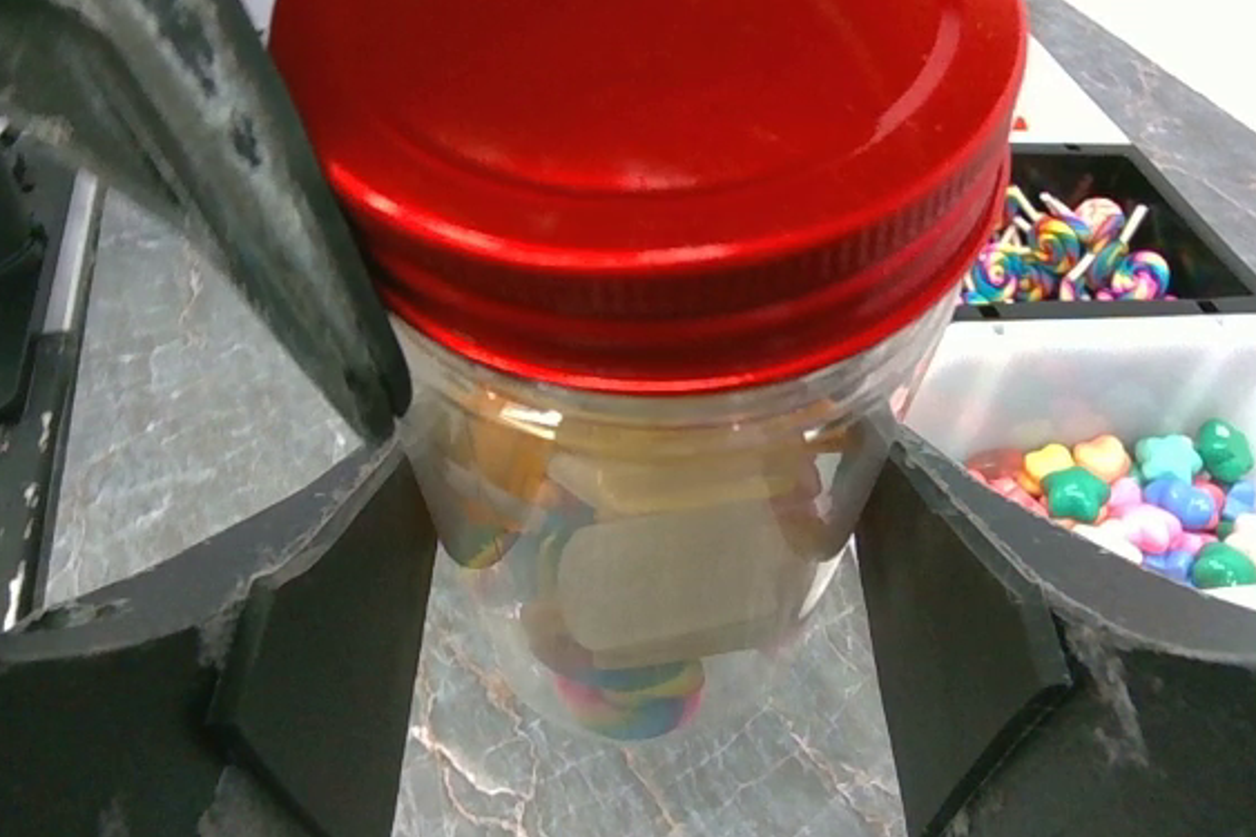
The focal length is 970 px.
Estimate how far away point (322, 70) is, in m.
0.073
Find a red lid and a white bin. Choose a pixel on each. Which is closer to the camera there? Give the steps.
Red lid: pixel (648, 23), depth ≈ 7.5 cm
White bin: pixel (1063, 380), depth ≈ 35.1 cm
Depths: 7.5 < 35.1
Closer to the camera: red lid
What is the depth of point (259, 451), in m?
0.361
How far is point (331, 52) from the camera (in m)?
0.074
